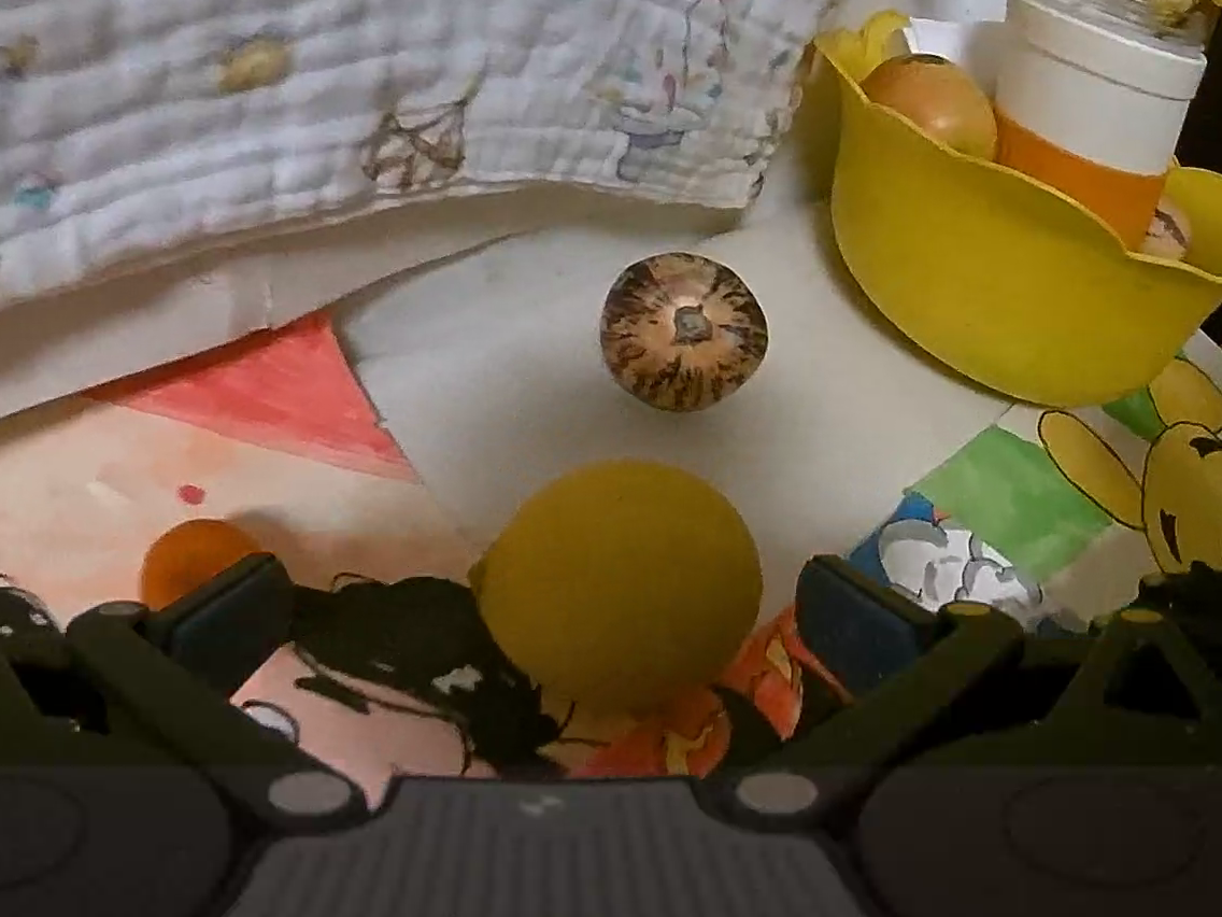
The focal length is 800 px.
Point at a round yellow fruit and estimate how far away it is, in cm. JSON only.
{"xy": [622, 586], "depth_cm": 15.6}
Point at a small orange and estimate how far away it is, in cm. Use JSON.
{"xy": [192, 551], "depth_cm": 16.6}
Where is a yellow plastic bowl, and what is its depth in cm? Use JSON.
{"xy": [998, 274], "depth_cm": 23.6}
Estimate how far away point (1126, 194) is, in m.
0.23
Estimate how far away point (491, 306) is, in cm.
27.8
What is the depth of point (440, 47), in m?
0.18
